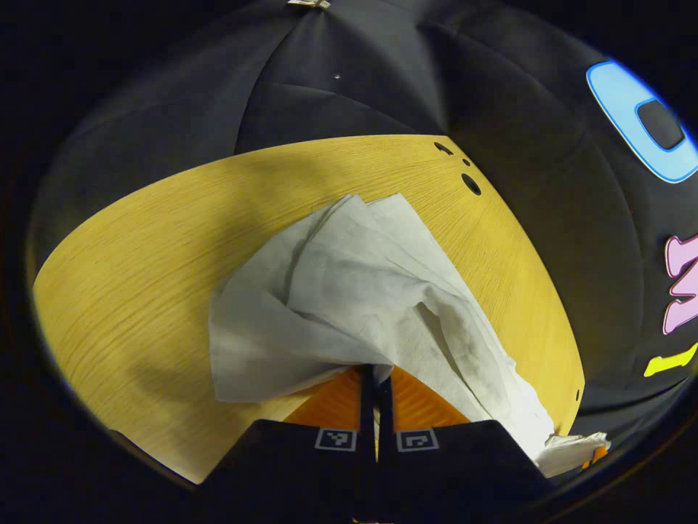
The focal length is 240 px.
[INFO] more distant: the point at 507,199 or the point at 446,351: the point at 507,199
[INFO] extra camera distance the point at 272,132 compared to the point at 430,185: 7 inches
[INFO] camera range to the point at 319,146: 8 inches
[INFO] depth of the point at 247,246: 5 inches
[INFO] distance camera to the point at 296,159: 8 inches
